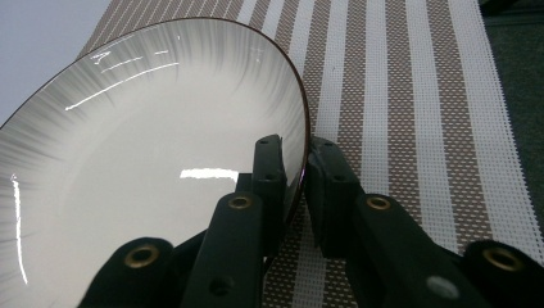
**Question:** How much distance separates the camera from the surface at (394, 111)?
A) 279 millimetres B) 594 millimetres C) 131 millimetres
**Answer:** C) 131 millimetres

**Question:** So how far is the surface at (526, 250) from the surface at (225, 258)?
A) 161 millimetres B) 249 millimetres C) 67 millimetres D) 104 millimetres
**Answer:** D) 104 millimetres

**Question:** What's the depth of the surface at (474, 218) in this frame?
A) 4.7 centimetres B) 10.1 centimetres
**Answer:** B) 10.1 centimetres

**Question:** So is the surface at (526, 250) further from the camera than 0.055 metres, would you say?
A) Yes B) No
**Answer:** A) Yes

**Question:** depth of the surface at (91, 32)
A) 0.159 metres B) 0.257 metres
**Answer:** B) 0.257 metres

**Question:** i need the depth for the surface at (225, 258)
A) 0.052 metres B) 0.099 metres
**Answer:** A) 0.052 metres

